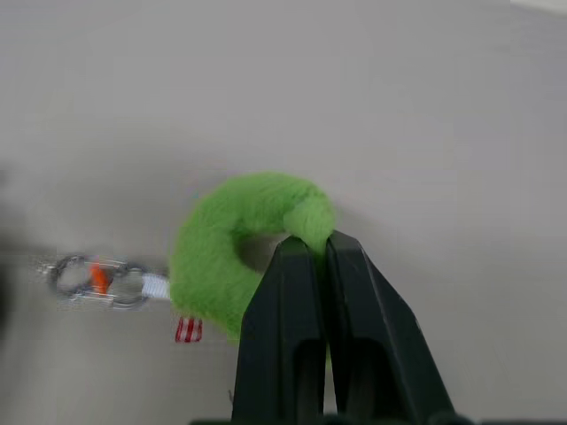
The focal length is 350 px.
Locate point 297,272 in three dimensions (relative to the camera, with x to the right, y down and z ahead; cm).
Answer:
(0.4, 1.3, 7.3)

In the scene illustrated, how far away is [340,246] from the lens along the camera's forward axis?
0.260 ft

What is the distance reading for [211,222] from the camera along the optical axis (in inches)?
4.05

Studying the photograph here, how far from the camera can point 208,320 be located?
0.094 metres

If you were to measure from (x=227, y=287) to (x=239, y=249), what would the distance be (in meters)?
0.019

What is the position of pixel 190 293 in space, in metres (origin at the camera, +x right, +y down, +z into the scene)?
(-0.024, 0.023, 0.096)

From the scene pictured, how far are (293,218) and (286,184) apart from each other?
13 millimetres

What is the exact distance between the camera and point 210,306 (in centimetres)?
9.3

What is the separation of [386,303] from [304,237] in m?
0.028

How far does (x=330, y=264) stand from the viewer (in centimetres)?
7.5

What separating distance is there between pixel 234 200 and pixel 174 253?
24 millimetres

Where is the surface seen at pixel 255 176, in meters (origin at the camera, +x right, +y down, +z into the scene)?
(-0.007, -0.010, 0.109)

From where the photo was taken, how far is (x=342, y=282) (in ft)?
0.227

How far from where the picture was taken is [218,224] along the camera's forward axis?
0.103m

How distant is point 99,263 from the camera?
0.137m

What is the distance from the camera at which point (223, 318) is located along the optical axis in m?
0.092
